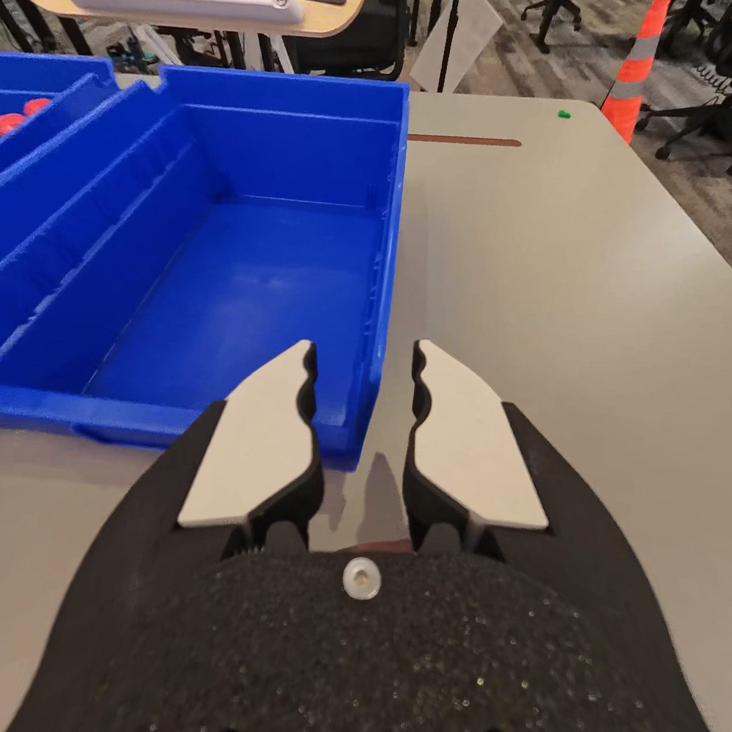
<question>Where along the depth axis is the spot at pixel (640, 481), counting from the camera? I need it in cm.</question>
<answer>~19.0 centimetres.</answer>
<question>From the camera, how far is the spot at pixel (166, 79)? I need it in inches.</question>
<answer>~10.1 inches.</answer>
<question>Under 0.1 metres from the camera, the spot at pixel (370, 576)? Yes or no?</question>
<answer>Yes.</answer>
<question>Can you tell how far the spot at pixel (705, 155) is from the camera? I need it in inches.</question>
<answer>~76.4 inches.</answer>
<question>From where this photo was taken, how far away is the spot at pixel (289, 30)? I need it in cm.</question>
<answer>~29.9 centimetres.</answer>
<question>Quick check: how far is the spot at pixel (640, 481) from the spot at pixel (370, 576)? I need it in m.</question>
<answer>~0.221 metres.</answer>
